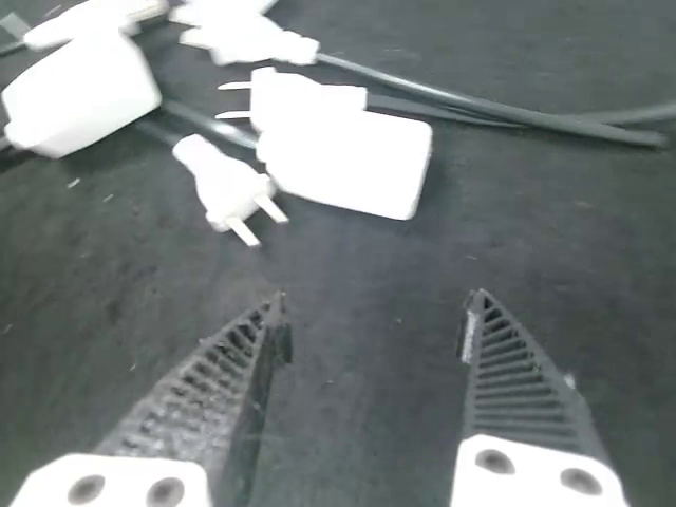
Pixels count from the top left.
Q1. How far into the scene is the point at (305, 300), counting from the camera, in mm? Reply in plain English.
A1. The range from the camera to the point at (305, 300) is 169 millimeters.

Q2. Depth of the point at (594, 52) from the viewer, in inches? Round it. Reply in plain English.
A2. From where the picture was taken, the point at (594, 52) is about 7 inches away.

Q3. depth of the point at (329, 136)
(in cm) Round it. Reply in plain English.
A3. Measured from the camera, the point at (329, 136) is 17 centimeters away.

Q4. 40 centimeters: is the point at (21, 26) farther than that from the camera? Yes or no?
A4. No

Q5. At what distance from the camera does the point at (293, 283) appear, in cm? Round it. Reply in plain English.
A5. Seen from the camera, the point at (293, 283) lies at a depth of 17 centimeters.

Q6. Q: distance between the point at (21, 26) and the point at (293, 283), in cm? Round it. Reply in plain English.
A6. The point at (21, 26) and the point at (293, 283) sit about 18 centimeters from each other.

